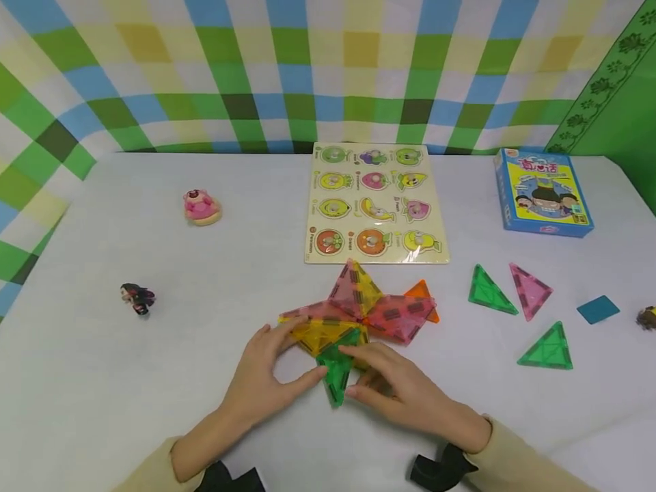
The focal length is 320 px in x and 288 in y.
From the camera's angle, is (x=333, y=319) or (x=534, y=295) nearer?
(x=333, y=319)

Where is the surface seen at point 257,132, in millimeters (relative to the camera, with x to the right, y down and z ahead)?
(-132, -243, 637)

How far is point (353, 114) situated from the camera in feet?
1.896

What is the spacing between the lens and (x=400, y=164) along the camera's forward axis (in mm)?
598

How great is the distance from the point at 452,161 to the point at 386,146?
0.133m

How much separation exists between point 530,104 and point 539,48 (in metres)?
0.108

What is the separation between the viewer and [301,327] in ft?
1.325

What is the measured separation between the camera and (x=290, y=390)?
349 mm

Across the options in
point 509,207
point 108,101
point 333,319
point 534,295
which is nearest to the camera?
point 333,319

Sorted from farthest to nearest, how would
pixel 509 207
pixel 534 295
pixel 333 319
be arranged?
pixel 509 207, pixel 534 295, pixel 333 319

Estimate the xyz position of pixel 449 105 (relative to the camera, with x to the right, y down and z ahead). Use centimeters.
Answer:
(21.4, -27.4, 54.3)

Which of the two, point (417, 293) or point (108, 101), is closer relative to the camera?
point (417, 293)

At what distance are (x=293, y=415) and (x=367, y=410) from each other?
84mm

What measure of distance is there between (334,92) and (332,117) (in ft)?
0.175

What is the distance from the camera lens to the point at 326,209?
543mm

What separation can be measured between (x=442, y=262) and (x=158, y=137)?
57.3cm

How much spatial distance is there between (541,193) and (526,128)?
0.522 ft

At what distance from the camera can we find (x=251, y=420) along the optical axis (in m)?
0.334

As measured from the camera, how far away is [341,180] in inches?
22.73

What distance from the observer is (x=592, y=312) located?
412mm

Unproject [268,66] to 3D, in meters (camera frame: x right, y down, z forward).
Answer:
(-0.091, -0.311, 0.516)

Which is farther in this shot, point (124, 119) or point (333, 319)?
point (124, 119)

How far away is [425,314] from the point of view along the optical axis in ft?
1.338
